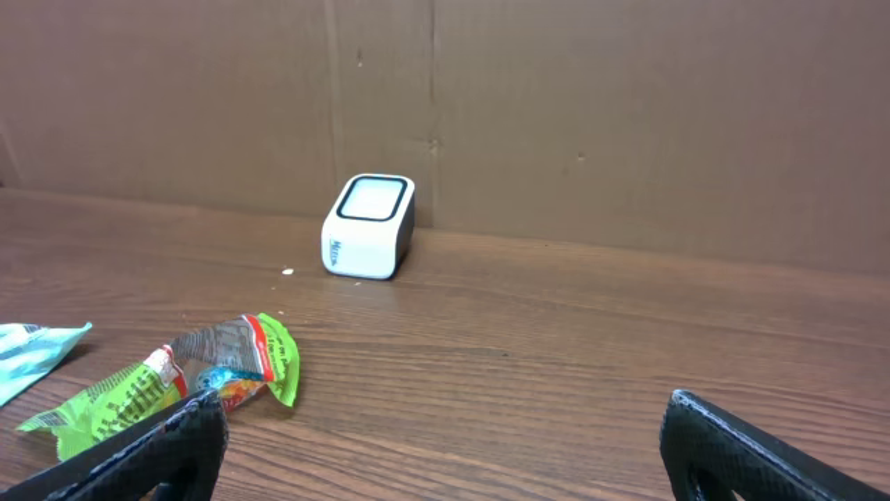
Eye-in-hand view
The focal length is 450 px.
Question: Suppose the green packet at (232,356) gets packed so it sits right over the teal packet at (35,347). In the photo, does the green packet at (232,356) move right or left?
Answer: left

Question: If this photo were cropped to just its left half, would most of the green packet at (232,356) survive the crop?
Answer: yes

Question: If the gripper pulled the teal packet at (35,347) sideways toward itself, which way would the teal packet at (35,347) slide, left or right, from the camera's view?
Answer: right

